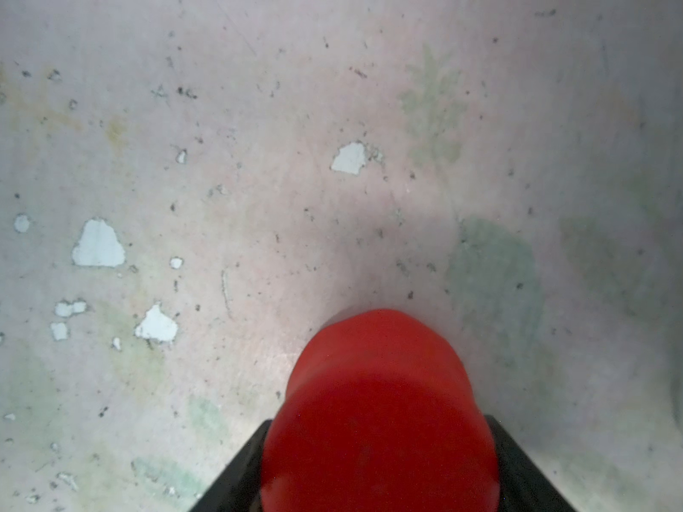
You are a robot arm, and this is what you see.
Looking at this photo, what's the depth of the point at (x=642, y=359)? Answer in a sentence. The estimated depth of the point at (x=642, y=359) from the camera is 8.7 centimetres.
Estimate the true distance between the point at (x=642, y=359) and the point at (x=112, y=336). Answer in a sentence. A straight line from the point at (x=642, y=359) to the point at (x=112, y=336) would be 19.5 centimetres long.
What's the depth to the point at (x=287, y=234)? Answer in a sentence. In camera coordinates, the point at (x=287, y=234) has a depth of 10.6 centimetres.
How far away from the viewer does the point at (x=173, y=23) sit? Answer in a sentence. The point at (x=173, y=23) lies at roughly 10.7 centimetres from the camera.
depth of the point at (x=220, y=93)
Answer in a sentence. The point at (x=220, y=93) lies at roughly 10.6 centimetres from the camera.
